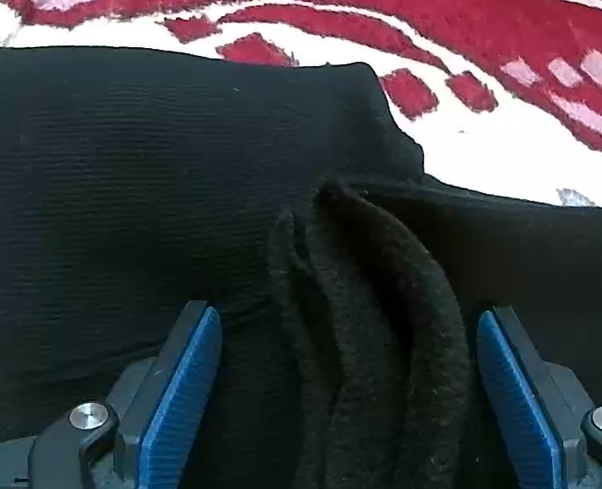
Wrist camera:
Q1. Which lies at the greater depth: the point at (229, 461) or the point at (491, 181)?
A1. The point at (491, 181).

Q2. Is the point at (469, 124) more than 80mm from where the picture was taken? (Y/N)
A2. Y.

Q3. Taking 200mm as the threshold, is the point at (133, 141) beyond it from the camera? (Y/N)
A3. N.

Q4. From where this photo was taken, how far away is the point at (585, 48)? Give it in mm.
A4. About 233mm.

Q5. For this image, determine the depth of the point at (438, 26). Give it in mm.
A5. About 212mm.

Q6. How far back from the lens is the point at (532, 101)? Give it in mm.
A6. About 201mm.

